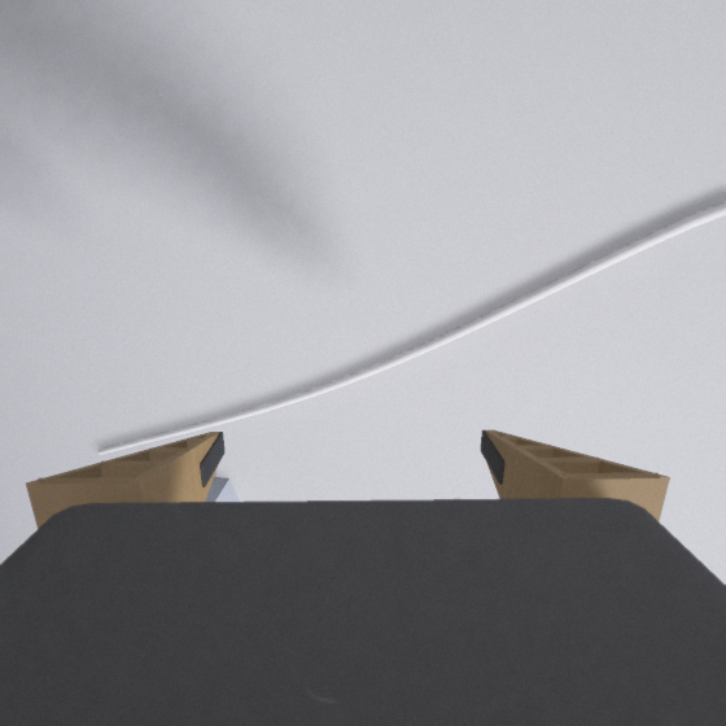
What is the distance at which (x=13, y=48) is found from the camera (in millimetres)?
132

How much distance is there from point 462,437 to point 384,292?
7.2 cm

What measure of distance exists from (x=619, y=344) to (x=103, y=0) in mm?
187

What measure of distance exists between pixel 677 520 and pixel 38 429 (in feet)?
1.071

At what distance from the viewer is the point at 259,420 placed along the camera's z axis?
0.199 meters

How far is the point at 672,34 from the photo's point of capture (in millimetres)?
98

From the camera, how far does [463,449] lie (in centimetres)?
18.0

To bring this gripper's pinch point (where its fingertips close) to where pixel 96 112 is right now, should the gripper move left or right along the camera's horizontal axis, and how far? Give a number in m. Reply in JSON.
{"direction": "left", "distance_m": 0.084}

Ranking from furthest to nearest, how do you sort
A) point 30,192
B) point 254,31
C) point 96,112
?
1. point 30,192
2. point 96,112
3. point 254,31

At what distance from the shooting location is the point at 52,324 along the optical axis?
0.637ft

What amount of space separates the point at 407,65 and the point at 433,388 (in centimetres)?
10.6

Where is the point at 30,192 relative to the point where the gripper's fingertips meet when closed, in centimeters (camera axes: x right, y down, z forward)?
(-12.2, -8.6, 4.0)

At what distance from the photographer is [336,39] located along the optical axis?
0.369ft

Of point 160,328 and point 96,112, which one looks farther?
point 160,328

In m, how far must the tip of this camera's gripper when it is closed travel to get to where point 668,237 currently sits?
0.105

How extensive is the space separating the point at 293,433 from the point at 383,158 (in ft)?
0.410

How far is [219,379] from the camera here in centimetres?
19.0

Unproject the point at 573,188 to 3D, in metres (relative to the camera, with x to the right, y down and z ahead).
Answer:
(0.059, -0.049, 0.119)

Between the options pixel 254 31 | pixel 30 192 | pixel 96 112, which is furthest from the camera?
pixel 30 192

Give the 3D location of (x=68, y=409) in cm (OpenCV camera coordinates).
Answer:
(-15.8, 2.5, 22.6)

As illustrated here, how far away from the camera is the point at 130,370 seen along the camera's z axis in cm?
19.9

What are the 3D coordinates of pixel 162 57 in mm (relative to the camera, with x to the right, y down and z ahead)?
(-59, -90, 124)

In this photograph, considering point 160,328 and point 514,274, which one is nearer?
point 514,274

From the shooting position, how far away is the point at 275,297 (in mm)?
160

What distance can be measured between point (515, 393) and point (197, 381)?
0.138 metres
